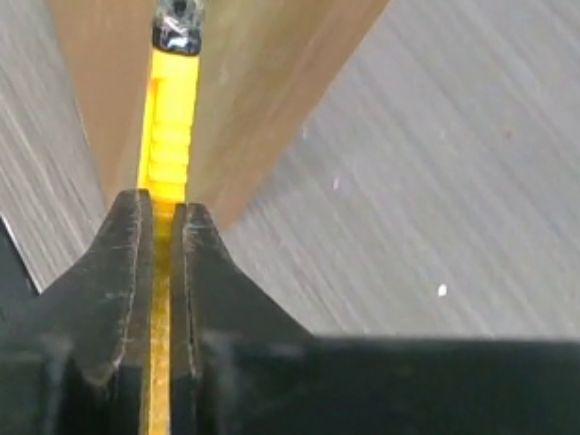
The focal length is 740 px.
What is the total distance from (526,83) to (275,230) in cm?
19.9

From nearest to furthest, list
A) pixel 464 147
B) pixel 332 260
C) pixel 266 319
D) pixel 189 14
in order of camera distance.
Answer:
pixel 266 319 → pixel 189 14 → pixel 332 260 → pixel 464 147

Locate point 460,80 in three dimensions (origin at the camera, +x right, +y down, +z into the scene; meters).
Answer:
(0.106, -0.087, 0.476)

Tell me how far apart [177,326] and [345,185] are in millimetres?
346

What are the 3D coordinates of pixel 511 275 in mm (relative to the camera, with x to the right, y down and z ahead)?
(121, 31, 440)

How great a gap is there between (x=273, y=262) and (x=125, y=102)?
14.6cm

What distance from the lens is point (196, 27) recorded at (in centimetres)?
14.0

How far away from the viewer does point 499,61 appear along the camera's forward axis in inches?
19.28

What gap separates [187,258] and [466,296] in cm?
33.9

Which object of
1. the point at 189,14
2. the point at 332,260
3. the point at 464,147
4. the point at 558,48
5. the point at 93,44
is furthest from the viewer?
the point at 558,48

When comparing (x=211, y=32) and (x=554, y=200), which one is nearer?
(x=211, y=32)

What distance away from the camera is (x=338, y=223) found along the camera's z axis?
1.378 feet

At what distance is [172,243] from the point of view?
11.8 cm

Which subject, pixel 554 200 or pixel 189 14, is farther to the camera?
pixel 554 200

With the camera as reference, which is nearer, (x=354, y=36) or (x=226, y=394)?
(x=226, y=394)

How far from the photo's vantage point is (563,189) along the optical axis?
1.540ft

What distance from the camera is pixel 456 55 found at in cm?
48.1

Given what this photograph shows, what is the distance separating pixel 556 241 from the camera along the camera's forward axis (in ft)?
1.49

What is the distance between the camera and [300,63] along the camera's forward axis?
0.765ft

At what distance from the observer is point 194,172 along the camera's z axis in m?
0.29

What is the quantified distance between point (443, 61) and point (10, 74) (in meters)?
0.27

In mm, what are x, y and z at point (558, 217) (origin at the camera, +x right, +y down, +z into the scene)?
(155, -2, 462)
